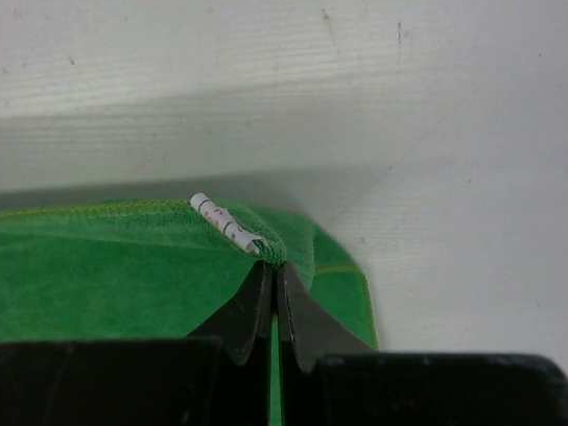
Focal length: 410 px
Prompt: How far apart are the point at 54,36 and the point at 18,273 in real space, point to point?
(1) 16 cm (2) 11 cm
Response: 1

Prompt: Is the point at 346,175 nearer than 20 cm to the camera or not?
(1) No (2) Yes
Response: 1

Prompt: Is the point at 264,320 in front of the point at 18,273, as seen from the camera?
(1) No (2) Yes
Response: 2

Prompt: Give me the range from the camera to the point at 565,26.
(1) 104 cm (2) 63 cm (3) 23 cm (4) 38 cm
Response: 3

